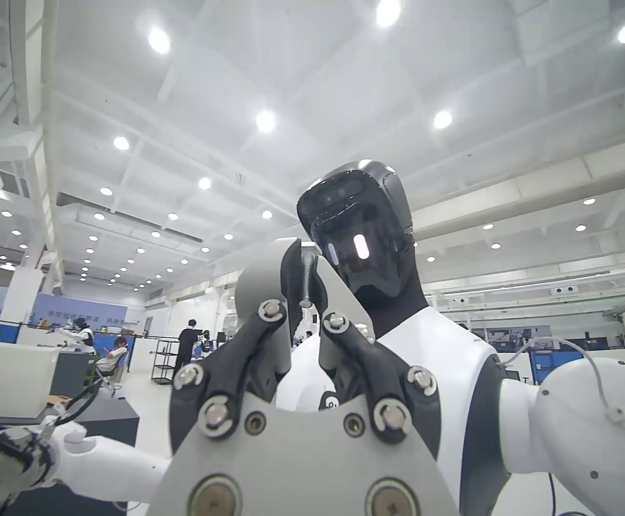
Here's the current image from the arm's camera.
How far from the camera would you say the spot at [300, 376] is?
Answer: 32.4 cm.
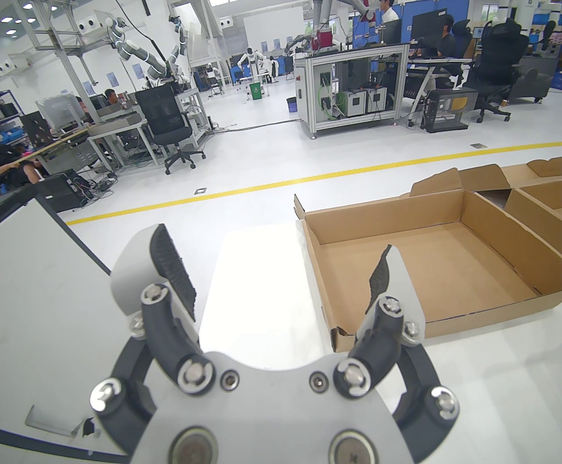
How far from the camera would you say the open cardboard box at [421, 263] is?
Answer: 34.9 cm.
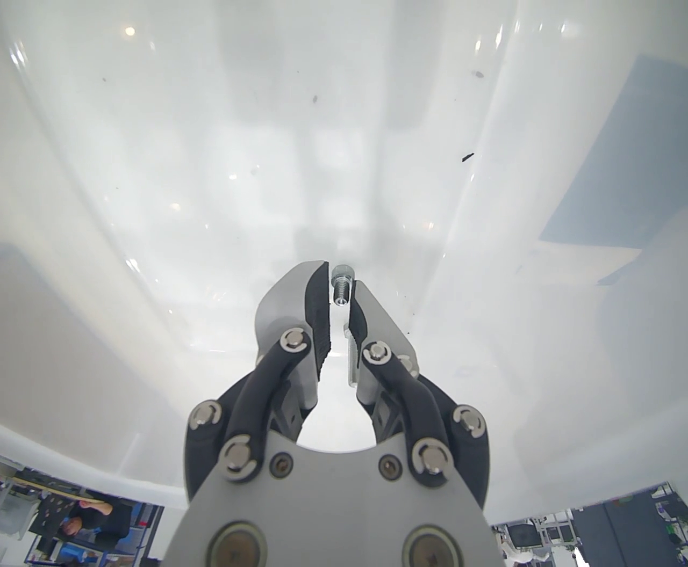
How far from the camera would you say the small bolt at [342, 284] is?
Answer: 13.1 cm.
